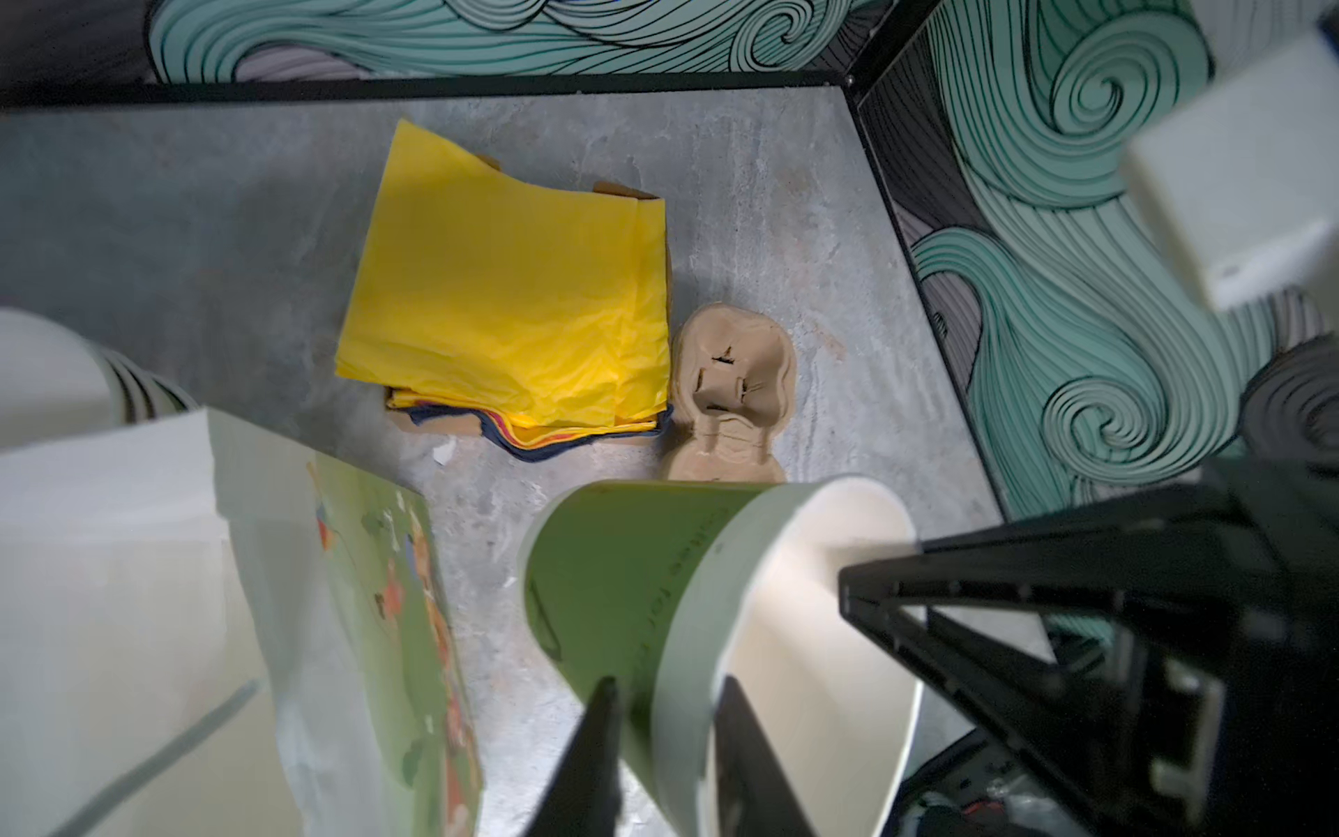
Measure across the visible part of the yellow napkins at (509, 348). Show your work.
Actual size ≈ 21.2 cm
Edge pixels: (483, 435), (557, 190)
Size in pixels = √((557 - 483)² + (435 - 190)²) = 256 px
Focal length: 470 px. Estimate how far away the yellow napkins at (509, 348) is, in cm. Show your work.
Distance = focal length · actual size / size in pixels = 470 · 21.2 / 256 = 38.9 cm
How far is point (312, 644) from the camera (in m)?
0.14
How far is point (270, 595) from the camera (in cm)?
12.4
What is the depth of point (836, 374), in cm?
51.7
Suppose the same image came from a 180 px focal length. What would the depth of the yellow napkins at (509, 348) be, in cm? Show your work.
Distance = focal length · actual size / size in pixels = 180 · 21.2 / 256 = 14.9 cm
